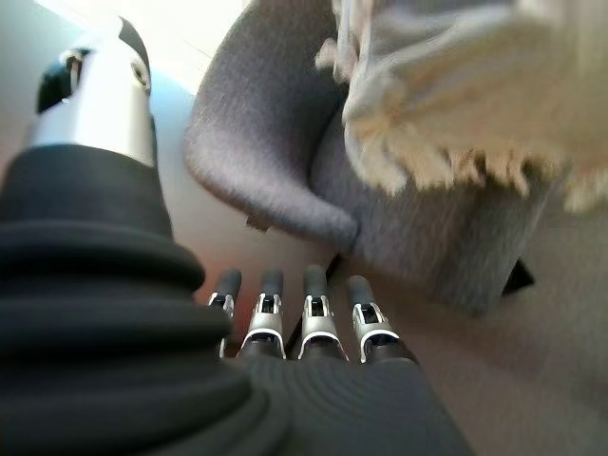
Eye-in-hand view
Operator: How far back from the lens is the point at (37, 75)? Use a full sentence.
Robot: Looking through the camera, the point at (37, 75) is about 74.6cm away.
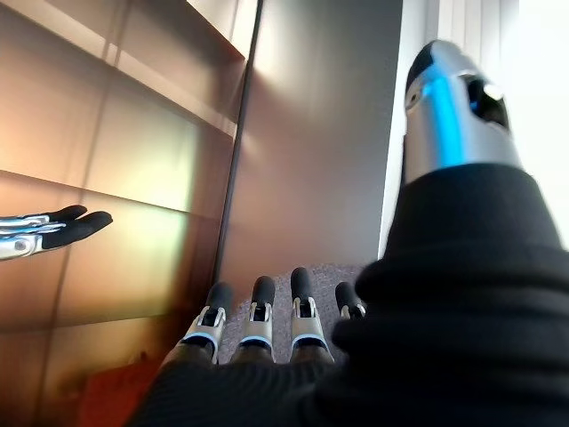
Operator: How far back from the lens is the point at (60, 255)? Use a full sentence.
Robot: Looking through the camera, the point at (60, 255) is about 82.6cm away.
